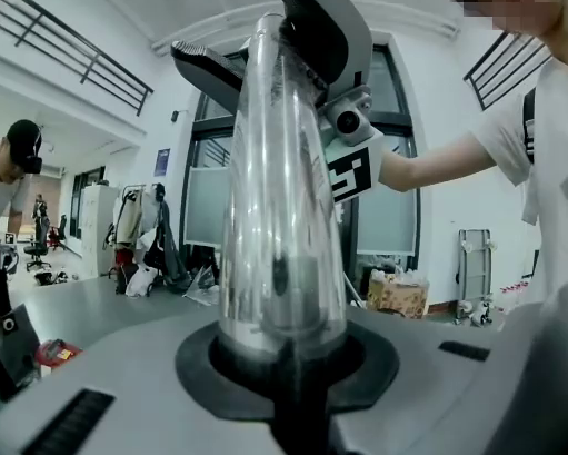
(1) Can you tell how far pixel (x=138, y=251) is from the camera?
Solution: 7.6ft
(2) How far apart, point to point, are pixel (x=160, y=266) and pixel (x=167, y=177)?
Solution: 4.6ft
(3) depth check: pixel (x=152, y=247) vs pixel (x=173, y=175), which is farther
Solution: pixel (x=173, y=175)
